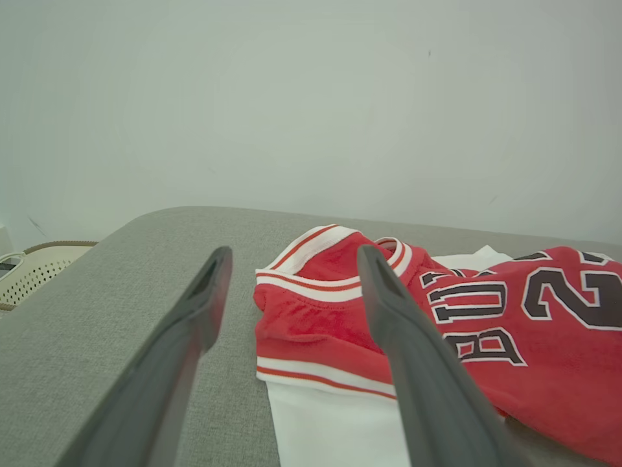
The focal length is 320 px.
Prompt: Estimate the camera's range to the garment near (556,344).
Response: 22.6 cm

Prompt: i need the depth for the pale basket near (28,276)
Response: 65.9 cm

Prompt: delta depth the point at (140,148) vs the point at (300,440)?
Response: 41.5 cm

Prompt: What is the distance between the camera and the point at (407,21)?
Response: 49.8 cm

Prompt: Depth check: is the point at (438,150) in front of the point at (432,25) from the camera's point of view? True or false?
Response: false

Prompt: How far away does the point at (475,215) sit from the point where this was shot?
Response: 63.0 cm

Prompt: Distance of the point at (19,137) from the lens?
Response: 60.5 cm

